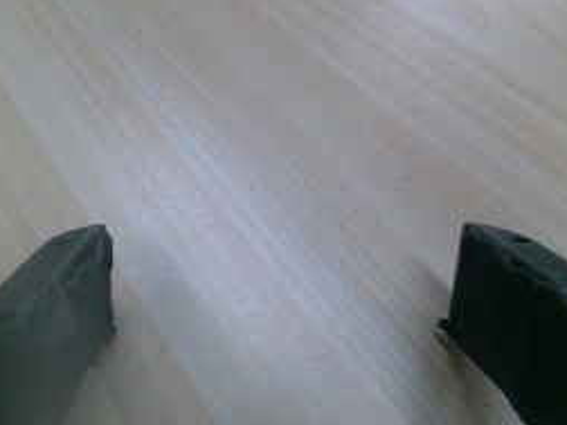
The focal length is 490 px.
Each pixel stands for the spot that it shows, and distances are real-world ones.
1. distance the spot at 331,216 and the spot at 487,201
3.9 cm
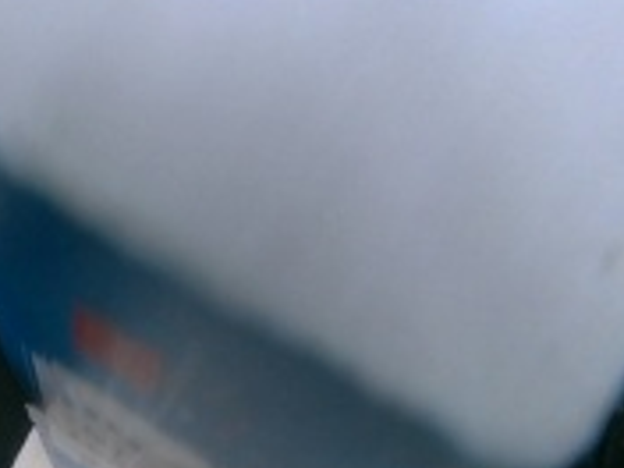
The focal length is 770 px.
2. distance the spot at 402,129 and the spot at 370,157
0.3 cm
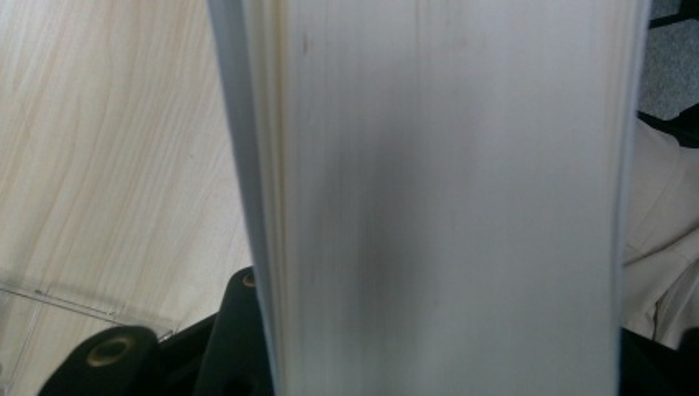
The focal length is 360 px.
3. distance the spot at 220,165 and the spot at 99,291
12.8 cm
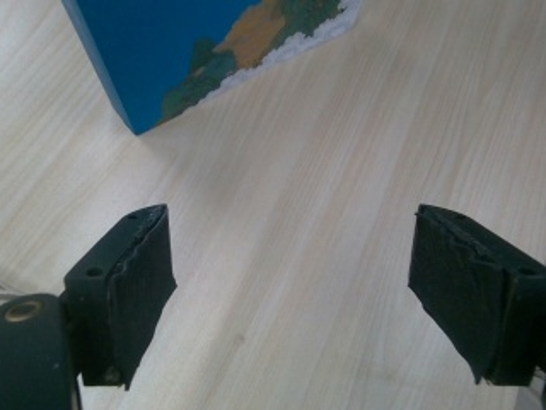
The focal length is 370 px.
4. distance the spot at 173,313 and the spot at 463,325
15.4 cm
